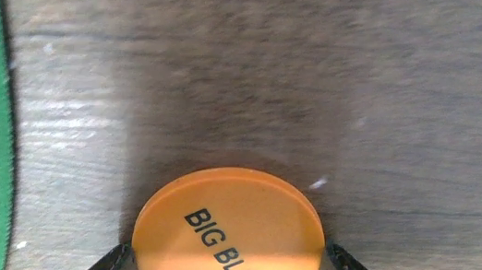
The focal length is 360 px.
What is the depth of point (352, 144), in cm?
8.0
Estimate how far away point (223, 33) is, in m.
0.068
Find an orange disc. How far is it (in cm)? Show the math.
Location: (229, 240)
Edges: (133, 242), (323, 242)
Span in pixels = 323 − 133 = 190 px
Real span ≈ 4.6 cm
Depth = focal length × real span / span in pixels = 360 × 4.6 / 190 = 8.7 cm
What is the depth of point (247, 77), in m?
0.072
